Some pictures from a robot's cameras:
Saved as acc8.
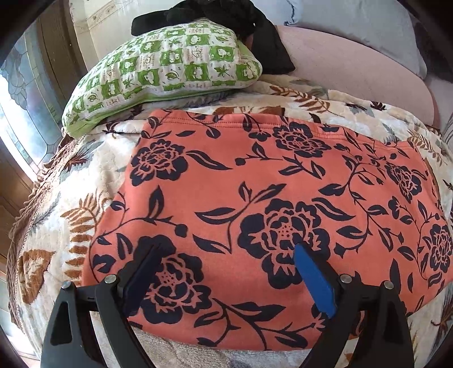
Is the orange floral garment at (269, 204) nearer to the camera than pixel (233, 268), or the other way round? Pixel (233, 268).
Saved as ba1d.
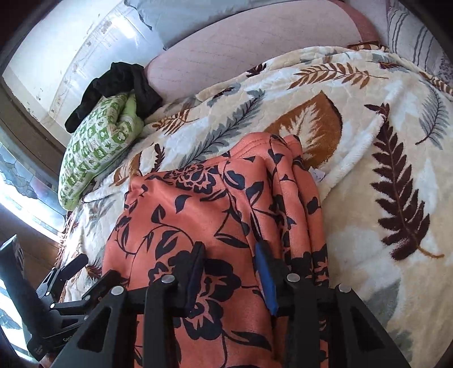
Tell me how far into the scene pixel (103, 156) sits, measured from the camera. 15.9 inches.
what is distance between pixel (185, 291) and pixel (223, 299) 1.4 inches.
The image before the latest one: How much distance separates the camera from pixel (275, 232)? 5.2 inches.
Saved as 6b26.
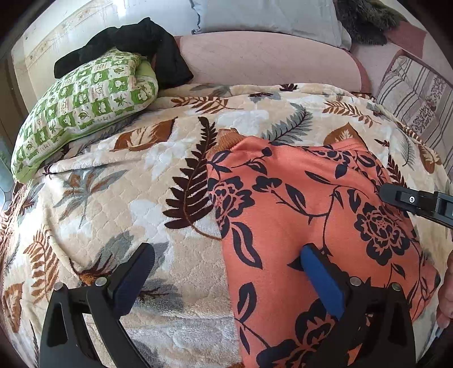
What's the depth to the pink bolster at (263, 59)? 14.5 inches.
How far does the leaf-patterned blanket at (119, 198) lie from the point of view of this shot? 8.4 inches.
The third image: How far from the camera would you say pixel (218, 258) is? 6.5 inches.
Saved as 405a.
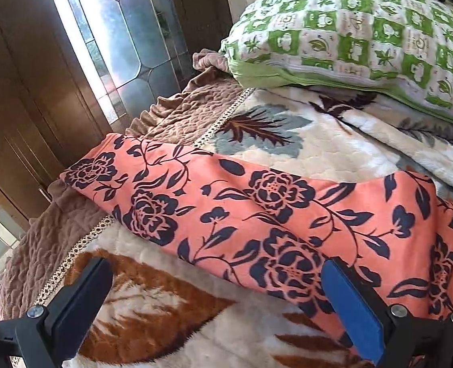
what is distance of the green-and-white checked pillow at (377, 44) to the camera 9.4 inches.
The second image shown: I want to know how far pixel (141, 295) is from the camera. 2.6 inches.
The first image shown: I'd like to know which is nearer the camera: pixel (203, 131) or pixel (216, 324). Pixel (216, 324).
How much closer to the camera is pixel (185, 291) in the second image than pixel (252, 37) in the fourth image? 9.4 inches.
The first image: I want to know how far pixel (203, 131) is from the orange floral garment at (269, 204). 5.1 inches.
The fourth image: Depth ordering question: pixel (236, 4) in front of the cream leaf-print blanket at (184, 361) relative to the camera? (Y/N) N.
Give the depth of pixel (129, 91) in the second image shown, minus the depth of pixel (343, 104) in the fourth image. 6.0 inches.
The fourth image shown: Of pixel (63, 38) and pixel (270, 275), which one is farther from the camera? Pixel (63, 38).
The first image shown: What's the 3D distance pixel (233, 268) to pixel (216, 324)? 1.7 inches.
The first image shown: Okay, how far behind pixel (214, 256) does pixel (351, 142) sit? 3.0 inches.
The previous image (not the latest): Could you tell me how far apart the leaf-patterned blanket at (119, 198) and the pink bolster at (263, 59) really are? 19.1 inches.
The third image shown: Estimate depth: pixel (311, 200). 5.1 inches.
